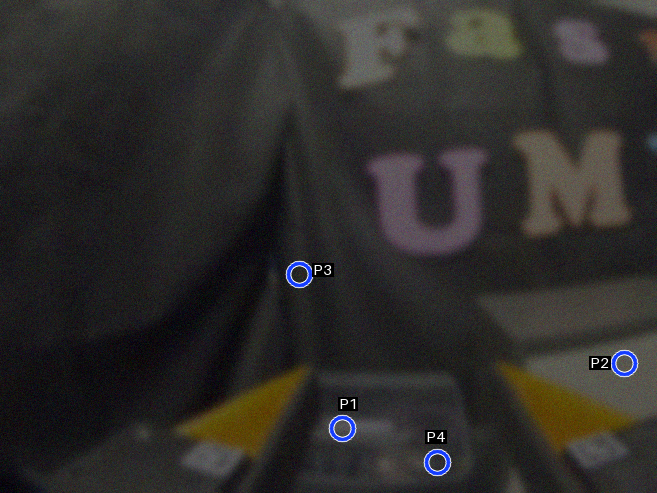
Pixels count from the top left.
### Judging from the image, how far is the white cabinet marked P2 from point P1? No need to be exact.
From the white cabinet marked P2 to point P1 it is 460 mm.

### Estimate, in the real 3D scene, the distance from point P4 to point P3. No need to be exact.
The real-world distance between point P4 and point P3 is approximately 544 mm.

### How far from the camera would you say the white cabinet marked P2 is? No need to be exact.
The camera depth at the white cabinet marked P2 is 269 mm.

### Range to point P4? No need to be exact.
Measured from the camera, point P4 is 411 mm away.

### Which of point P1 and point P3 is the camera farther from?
Measured from the camera, the farther of point P1 and point P3 is point P3.

